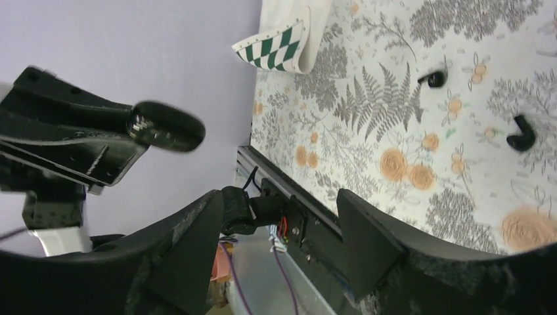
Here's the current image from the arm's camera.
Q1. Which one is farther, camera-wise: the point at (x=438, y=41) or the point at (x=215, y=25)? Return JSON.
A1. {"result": "point at (x=215, y=25)"}

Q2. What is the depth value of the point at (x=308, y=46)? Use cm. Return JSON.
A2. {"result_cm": 49.4}

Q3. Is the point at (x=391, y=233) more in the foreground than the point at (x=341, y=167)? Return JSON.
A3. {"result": true}

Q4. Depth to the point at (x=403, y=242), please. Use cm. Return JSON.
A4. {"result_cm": 7.7}

